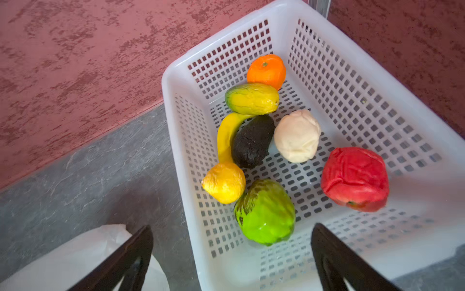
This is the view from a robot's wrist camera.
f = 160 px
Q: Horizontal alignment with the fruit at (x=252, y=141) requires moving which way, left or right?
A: Right
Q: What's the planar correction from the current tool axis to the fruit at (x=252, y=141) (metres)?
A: Right by 0.038 m; down by 0.025 m
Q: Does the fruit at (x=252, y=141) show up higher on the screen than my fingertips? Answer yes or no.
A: Yes
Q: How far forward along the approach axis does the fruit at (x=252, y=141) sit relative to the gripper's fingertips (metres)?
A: About 0.163 m
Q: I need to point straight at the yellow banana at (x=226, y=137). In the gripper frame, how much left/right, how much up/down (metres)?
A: Left by 0.002 m; down by 0.037 m
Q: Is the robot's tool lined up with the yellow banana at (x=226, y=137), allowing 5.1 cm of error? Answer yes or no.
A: Yes
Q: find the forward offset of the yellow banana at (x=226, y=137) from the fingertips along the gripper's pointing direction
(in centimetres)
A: About 20.1 cm
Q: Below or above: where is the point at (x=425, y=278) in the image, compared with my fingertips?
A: Below
